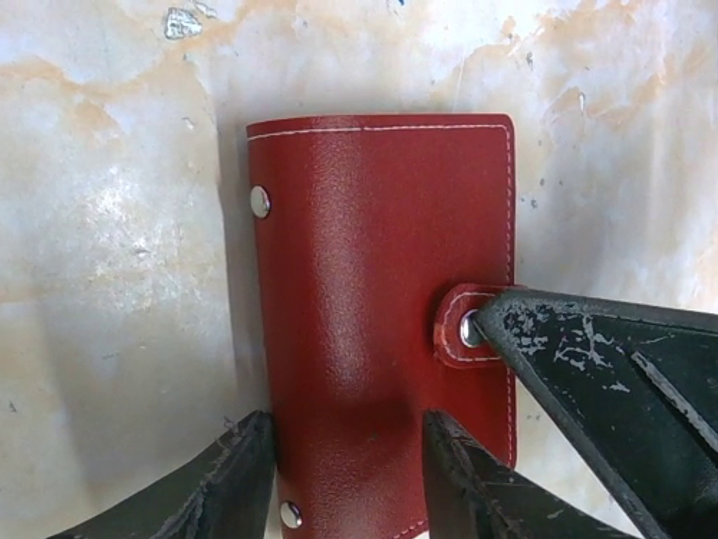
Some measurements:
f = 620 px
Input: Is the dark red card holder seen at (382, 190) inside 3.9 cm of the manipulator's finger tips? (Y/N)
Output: N
